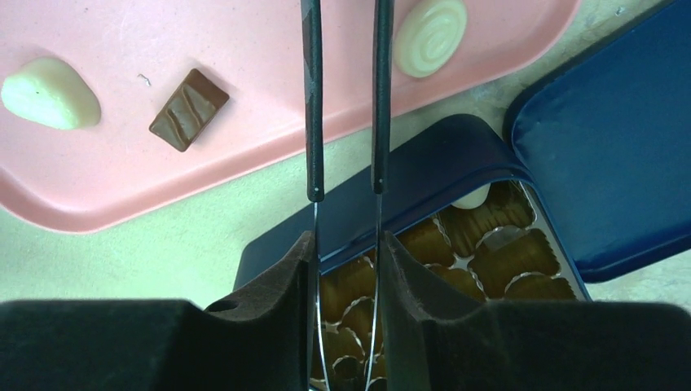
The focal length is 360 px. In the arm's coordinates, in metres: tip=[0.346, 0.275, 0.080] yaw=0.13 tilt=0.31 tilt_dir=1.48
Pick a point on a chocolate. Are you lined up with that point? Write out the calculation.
Chocolate: at (197, 99)
Spot straight below the gripper: (341, 163)
Error right in the image ≈ -0.066 m
Error up in the image ≈ 0.046 m
Image right, in the arm's axes = (cos(yaw), sin(yaw)) = (cos(0.13), sin(0.13)) = (0.992, 0.130)
Image up, in the arm's axes = (-sin(yaw), cos(yaw)) = (-0.130, 0.992)
Move = error right × image right + error up × image up = -0.066 × (0.992, 0.130) + 0.046 × (-0.130, 0.992) = (-0.071, 0.037) m
New position = tip + move = (0.346, 0.275) + (-0.071, 0.037) = (0.275, 0.312) m
Distance to move = √((-0.071)² + 0.037²) = 0.080 m
Lined up (within 0.02 m)? 0.080 ≥ 0.02, so no
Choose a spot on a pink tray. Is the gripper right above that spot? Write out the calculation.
Pink tray: at (85, 178)
Spot straight below the gripper: (341, 163)
Error right in the image ≈ -0.144 m
Error up in the image ≈ -0.001 m
Image right, in the arm's axes = (cos(yaw), sin(yaw)) = (cos(0.13), sin(0.13)) = (0.992, 0.130)
Image up, in the arm's axes = (-sin(yaw), cos(yaw)) = (-0.130, 0.992)
Move = error right × image right + error up × image up = -0.144 × (0.992, 0.130) + (-0.001) × (-0.130, 0.992) = (-0.143, -0.020) m
New position = tip + move = (0.346, 0.275) + (-0.143, -0.020) = (0.203, 0.255) m
Distance to move = √((-0.143)² + (-0.020)²) = 0.144 m
Lined up (within 0.02 m)? 0.144 ≥ 0.02, so no
